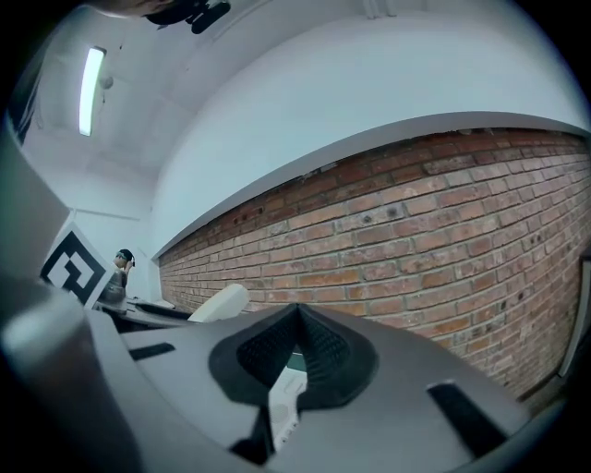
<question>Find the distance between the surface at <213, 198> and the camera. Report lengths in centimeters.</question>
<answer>Approximately 66.0 cm</answer>
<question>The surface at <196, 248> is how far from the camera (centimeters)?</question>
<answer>Approximately 100.8 cm</answer>
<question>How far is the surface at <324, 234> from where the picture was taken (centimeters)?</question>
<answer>Approximately 51.4 cm</answer>
